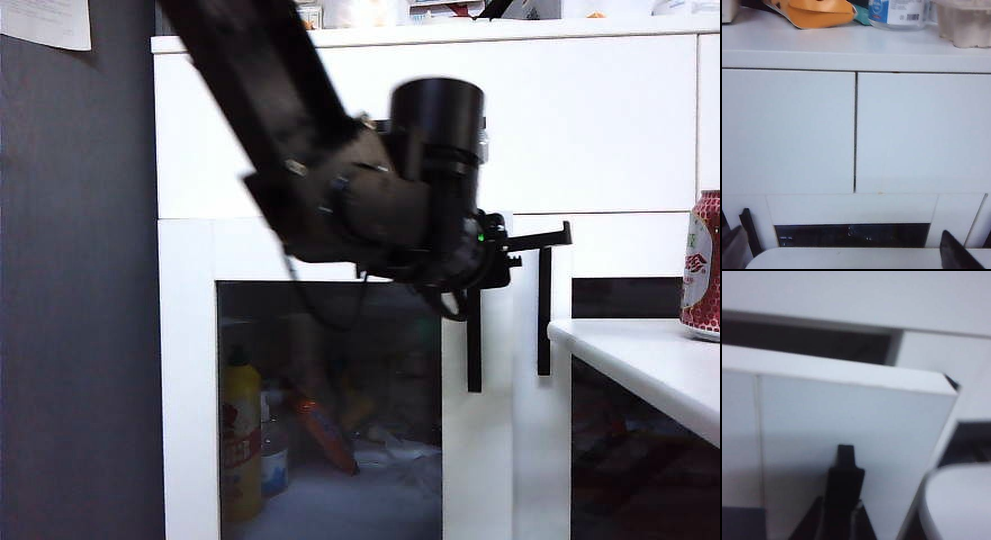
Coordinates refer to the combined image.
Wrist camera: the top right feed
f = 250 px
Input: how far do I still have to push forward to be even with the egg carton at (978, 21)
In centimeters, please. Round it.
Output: 23 cm.
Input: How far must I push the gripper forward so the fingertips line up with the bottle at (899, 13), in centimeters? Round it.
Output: 30 cm.
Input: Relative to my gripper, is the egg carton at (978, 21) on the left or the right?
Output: Right.
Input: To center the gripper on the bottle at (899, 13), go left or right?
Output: Right.
